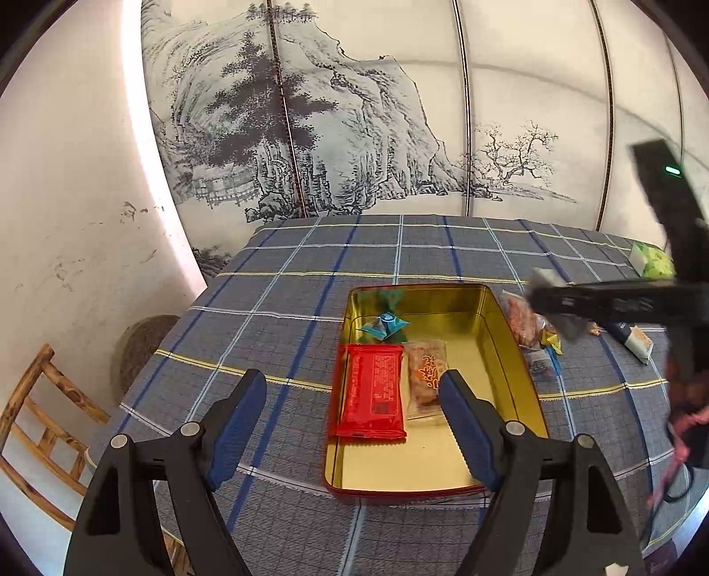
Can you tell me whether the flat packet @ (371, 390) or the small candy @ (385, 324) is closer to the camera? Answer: flat packet
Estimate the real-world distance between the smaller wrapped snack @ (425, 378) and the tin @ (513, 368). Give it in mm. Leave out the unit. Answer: 91
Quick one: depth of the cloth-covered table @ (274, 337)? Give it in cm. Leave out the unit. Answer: 35.0
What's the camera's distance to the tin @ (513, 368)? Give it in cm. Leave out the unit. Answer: 23.0
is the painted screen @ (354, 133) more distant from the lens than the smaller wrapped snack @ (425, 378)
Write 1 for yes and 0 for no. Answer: 1
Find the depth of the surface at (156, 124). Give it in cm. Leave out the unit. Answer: 59.3
